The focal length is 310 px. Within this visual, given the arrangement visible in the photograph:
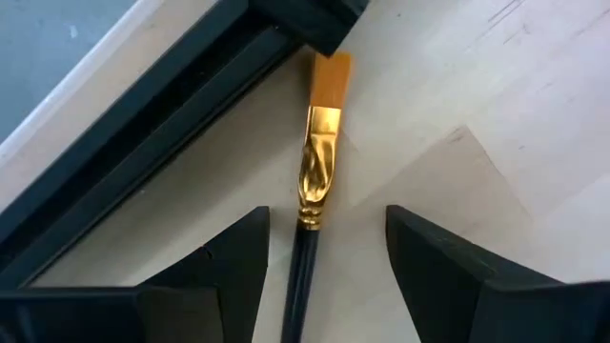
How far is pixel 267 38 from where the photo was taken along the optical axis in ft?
0.265

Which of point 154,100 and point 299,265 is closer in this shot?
point 154,100

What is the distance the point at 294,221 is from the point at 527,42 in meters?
0.093

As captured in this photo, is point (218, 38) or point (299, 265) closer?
point (218, 38)

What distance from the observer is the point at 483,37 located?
0.094 metres

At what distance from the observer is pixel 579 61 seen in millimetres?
94

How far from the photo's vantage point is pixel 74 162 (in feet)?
0.300

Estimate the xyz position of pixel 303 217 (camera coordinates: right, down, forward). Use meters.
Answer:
(0.000, 0.016, 0.105)

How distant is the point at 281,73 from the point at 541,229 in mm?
104

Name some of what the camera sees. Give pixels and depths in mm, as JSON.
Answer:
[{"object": "black frame rail", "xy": [172, 113], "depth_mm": 87}, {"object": "brush", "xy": [319, 163], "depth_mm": 99}]

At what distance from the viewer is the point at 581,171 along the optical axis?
0.335ft

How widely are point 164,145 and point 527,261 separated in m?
0.130

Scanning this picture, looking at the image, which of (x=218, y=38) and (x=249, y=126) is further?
(x=249, y=126)

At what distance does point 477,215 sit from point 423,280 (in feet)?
0.139

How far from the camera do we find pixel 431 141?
0.334 ft

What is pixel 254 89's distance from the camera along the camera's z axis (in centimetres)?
10.0

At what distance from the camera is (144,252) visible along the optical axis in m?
0.115

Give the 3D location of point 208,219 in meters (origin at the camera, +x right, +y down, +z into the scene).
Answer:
(-0.034, 0.018, 0.111)
